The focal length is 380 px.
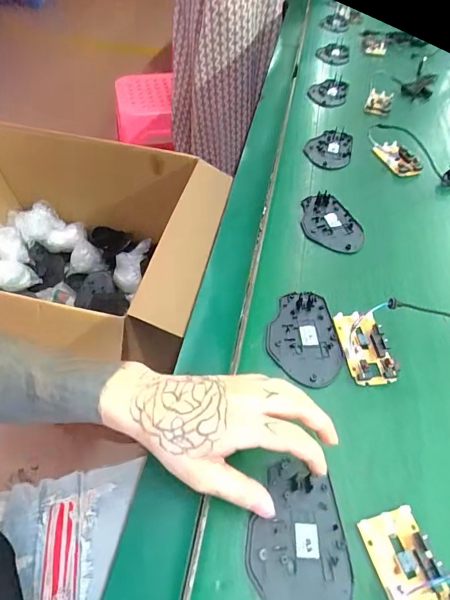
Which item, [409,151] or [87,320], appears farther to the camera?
[409,151]

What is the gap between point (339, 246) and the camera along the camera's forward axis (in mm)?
485

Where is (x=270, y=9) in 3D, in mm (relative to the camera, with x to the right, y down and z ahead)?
(133, -839, 1093)

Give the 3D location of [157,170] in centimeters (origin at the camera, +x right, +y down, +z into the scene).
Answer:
(-13.3, -25.7, 75.1)

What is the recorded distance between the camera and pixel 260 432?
262 mm

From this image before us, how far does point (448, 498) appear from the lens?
1.026 feet

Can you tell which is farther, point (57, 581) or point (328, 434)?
point (57, 581)

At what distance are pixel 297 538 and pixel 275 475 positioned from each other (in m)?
0.046

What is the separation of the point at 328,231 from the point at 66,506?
1.488 ft

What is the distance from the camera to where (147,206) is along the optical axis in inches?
33.71

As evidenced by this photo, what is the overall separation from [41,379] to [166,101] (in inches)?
50.85

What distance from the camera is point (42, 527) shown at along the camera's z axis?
40.0 cm

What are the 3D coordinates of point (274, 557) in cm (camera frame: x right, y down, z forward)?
(3.6, 18.7, 27.4)

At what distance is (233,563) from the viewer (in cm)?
27.2

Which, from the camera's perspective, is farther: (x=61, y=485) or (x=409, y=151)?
(x=409, y=151)

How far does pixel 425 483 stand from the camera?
12.52 inches

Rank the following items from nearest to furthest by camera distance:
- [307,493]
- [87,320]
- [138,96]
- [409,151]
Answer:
[307,493]
[87,320]
[409,151]
[138,96]

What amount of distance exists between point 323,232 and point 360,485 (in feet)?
1.003

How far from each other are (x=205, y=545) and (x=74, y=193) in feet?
2.581

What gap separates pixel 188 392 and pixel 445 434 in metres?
0.243

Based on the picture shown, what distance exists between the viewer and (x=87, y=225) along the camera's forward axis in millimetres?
967

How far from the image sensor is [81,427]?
105.1cm

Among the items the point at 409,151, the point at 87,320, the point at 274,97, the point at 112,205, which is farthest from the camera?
the point at 112,205
